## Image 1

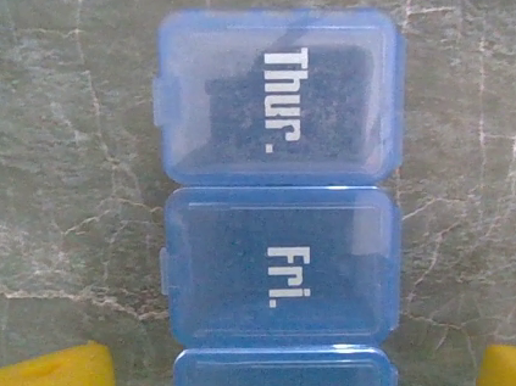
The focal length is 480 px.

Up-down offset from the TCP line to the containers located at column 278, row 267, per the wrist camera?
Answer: Up 0.022 metres
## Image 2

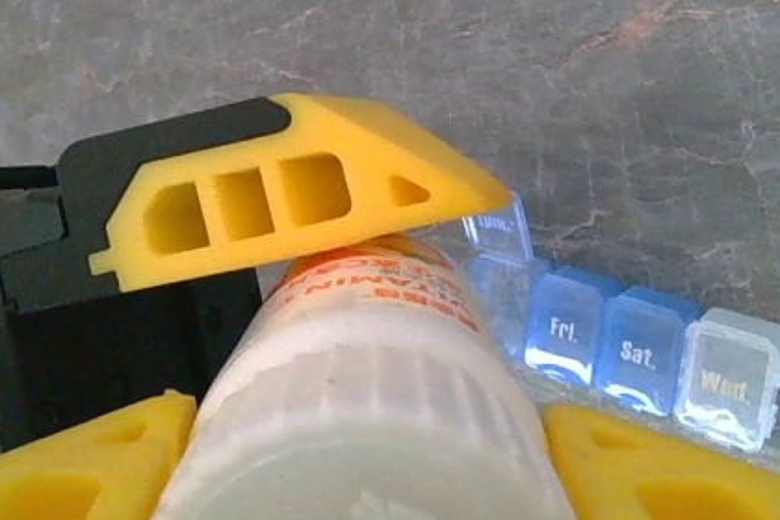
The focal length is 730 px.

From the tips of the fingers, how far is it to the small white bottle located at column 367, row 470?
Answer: Around 0.031 metres
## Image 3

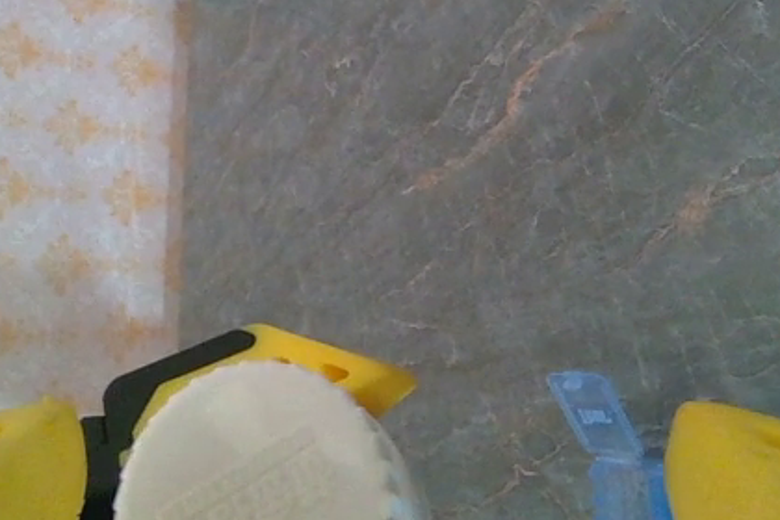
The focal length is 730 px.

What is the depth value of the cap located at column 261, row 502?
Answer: Around 0.101 metres
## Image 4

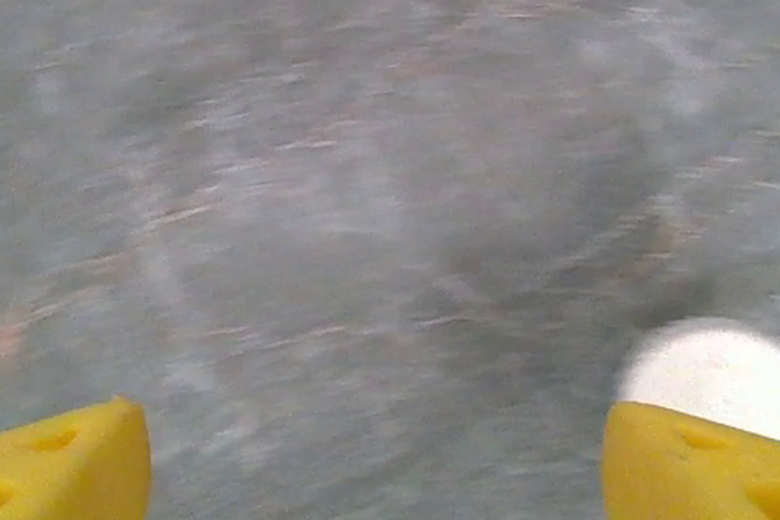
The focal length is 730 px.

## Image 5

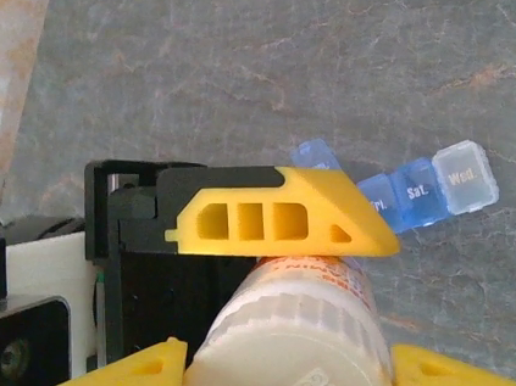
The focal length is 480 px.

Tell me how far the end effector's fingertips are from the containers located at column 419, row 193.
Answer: Around 0.219 metres
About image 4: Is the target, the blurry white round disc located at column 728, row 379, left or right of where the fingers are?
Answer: Right
